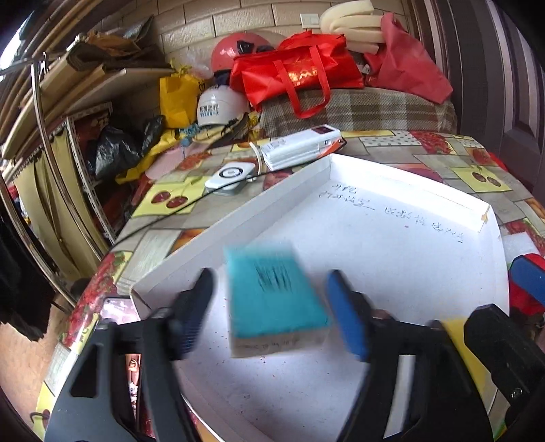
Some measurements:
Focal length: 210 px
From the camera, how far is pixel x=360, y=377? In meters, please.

0.097 m

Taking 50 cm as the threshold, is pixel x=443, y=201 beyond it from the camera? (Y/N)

N

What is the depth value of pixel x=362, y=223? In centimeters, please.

21.6 cm

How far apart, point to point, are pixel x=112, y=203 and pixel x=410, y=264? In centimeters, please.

107.1 cm

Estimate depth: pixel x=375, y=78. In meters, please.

0.551 m

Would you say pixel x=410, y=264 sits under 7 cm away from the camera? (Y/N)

N

